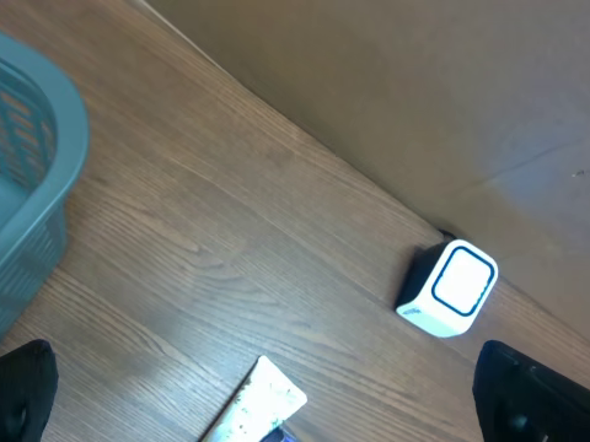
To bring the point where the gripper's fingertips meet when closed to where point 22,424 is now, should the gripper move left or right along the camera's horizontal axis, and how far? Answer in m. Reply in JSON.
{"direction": "left", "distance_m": 0.049}

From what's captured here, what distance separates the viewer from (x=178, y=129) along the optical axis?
0.570 metres

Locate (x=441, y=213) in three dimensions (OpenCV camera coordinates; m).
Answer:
(0.230, -0.013, 0.653)

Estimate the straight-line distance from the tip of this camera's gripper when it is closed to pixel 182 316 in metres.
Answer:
0.433

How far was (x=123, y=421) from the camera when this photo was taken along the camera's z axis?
17.33 inches

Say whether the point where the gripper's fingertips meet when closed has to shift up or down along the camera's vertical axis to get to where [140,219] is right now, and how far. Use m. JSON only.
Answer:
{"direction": "up", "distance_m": 0.036}

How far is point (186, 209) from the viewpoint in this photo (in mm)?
539

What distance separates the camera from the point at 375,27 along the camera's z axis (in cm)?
46.8

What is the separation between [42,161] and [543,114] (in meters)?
0.515

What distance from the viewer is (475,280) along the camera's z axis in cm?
57.7

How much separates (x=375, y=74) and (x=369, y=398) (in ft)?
1.419

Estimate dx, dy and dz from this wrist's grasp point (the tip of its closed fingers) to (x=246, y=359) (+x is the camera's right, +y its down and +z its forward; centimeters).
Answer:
(-5.4, 14.5, 41.7)

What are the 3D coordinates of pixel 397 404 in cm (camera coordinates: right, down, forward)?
(14.2, 25.7, 57.0)

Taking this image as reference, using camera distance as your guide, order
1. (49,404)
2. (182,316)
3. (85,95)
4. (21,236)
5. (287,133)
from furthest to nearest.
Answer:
(287,133), (85,95), (182,316), (21,236), (49,404)

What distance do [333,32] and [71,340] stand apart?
1.601ft

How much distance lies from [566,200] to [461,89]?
0.653 ft

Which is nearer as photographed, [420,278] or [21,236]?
[21,236]

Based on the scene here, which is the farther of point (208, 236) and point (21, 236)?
point (208, 236)

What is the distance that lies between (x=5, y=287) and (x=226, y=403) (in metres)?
0.297

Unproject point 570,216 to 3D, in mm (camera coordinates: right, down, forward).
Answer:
(352, -6, 541)

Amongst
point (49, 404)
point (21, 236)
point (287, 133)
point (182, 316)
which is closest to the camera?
point (49, 404)

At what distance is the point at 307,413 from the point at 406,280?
0.813 ft

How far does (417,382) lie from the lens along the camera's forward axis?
591 millimetres

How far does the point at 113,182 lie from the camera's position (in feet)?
1.687

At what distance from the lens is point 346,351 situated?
22.23 inches

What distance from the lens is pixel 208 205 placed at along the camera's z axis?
21.75 inches

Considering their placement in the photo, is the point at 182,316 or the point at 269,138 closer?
the point at 182,316
